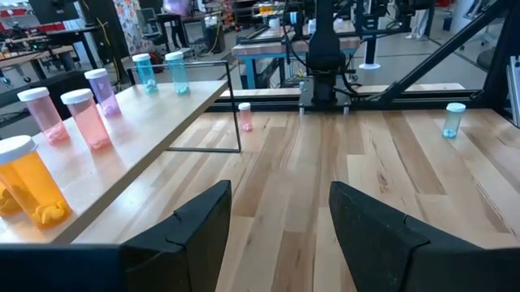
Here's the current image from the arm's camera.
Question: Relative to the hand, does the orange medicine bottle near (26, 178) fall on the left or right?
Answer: Left

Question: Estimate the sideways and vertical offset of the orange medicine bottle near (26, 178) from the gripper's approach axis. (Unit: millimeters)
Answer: 165 millimeters left and 22 millimeters down

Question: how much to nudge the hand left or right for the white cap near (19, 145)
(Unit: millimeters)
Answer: 164 millimeters left

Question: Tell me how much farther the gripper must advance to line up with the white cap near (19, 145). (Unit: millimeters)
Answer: 58 millimeters

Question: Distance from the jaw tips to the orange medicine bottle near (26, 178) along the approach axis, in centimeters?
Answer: 5.7 centimeters

